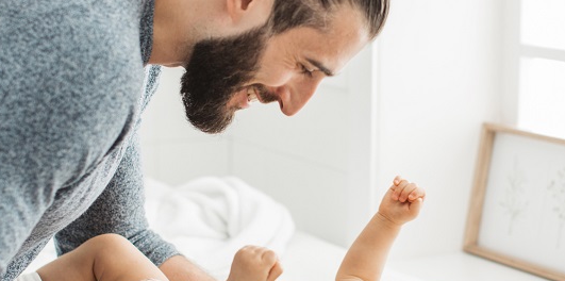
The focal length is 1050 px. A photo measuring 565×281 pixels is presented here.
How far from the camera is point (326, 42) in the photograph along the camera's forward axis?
1.34 m

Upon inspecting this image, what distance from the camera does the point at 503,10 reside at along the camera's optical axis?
262cm

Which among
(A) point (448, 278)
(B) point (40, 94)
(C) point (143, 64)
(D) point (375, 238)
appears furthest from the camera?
(A) point (448, 278)

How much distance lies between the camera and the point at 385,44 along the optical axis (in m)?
2.51

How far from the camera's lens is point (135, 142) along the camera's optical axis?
1.75 m

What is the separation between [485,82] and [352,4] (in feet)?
4.49

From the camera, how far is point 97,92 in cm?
113

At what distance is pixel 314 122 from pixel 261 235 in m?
0.43

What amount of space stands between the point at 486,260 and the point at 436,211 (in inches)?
6.8

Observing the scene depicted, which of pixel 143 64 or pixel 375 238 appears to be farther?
pixel 375 238

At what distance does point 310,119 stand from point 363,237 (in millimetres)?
1042

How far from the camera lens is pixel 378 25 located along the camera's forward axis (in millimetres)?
1380

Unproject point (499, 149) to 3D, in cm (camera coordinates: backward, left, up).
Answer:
(-259, -54, -2)

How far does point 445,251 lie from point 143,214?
1048 mm

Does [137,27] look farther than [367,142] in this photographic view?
No

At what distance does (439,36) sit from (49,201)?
1.56 m

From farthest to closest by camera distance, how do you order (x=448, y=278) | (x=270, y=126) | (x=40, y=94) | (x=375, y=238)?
(x=270, y=126) → (x=448, y=278) → (x=375, y=238) → (x=40, y=94)

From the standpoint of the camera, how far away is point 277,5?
1313 millimetres

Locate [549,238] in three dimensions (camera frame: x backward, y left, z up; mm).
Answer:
(-2423, -619, -228)

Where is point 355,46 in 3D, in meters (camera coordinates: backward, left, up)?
(-1.37, -0.10, 0.12)

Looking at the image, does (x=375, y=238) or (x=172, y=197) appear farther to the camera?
(x=172, y=197)

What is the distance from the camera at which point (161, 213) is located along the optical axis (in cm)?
266

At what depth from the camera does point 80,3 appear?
116 centimetres
